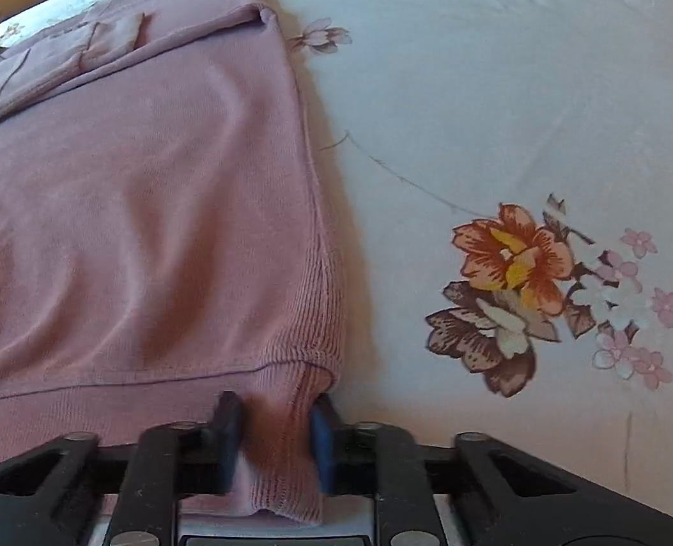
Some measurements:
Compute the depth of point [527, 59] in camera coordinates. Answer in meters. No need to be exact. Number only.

0.27

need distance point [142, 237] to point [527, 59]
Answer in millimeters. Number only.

256

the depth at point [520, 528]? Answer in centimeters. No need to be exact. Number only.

6

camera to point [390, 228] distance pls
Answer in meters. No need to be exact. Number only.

0.20

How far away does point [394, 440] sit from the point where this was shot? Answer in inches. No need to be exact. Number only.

4

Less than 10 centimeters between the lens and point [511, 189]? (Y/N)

N

